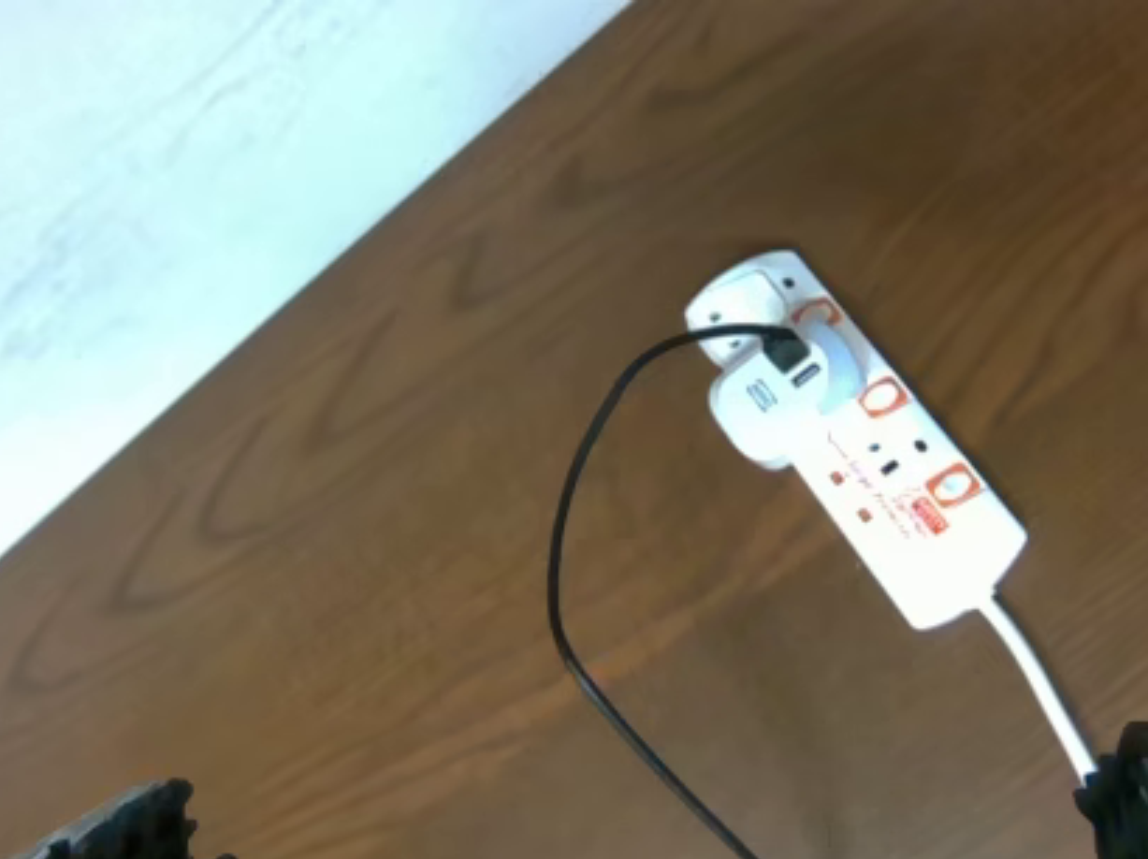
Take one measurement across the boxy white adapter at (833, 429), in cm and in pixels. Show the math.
Physical size ~ 25.5 cm
Opposite edges: (712, 285), (1058, 695)
Size in the image = sqrt((1058 - 712)**2 + (695 - 285)**2) = 536 px
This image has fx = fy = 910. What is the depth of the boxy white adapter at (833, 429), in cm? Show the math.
Depth = focal length * physical size / size in the image = 910 * 25.5 / 536 = 43.3 cm
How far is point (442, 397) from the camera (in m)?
0.56
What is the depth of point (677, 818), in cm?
45.7
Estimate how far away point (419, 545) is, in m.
0.55
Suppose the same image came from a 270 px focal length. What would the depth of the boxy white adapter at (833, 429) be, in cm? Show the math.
Depth = focal length * physical size / size in the image = 270 * 25.5 / 536 = 12.8 cm
